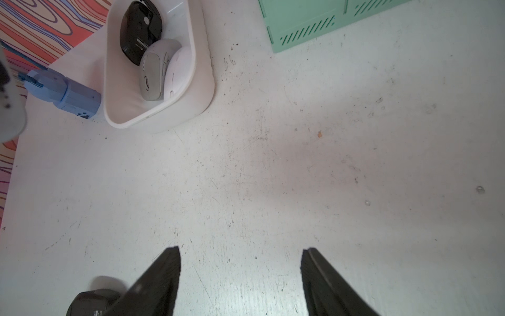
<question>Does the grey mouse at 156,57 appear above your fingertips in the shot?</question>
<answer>Yes.</answer>
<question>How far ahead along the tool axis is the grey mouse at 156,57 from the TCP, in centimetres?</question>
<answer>The grey mouse at 156,57: 25 centimetres.</answer>
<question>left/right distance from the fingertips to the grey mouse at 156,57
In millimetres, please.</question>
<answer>That's 140 millimetres to the left.</answer>
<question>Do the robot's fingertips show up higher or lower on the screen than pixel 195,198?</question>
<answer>In the shot, the robot's fingertips appear lower than pixel 195,198.</answer>
